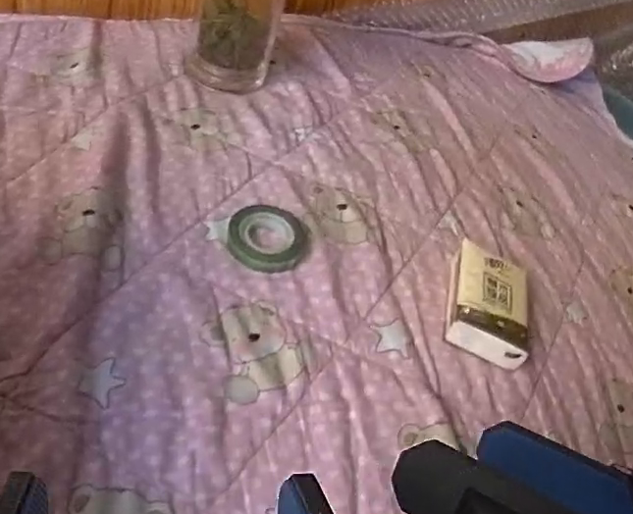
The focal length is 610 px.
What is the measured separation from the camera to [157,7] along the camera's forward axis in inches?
21.73

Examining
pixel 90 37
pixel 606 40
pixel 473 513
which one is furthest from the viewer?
pixel 606 40

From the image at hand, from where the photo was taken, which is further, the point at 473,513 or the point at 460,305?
the point at 460,305

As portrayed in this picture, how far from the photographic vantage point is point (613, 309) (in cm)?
45.5

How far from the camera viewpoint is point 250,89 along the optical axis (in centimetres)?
49.0

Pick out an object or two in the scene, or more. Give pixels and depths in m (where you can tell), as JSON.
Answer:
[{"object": "pink bear-print quilt", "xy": [166, 369], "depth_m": 0.301}, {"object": "green tape roll", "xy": [269, 238], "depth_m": 0.384}, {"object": "glass jar", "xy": [244, 6]}, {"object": "tissue pack", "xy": [490, 305], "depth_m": 0.371}]

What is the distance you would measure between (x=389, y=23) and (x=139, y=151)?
14.84 inches

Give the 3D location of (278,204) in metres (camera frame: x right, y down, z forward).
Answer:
(-0.025, -0.035, 0.405)

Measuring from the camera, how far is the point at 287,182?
0.421 metres

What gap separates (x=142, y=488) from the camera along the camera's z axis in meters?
0.256

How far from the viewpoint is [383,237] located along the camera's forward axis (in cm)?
41.5

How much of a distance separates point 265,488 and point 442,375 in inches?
5.27

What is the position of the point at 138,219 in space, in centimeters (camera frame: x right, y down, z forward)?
(-10.9, -2.4, 36.3)

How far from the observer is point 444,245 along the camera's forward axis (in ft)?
1.429

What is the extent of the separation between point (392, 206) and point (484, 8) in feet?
1.227

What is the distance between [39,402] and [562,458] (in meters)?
0.231

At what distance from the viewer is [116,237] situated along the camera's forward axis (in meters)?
0.346

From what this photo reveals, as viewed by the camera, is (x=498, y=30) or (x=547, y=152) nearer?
(x=547, y=152)
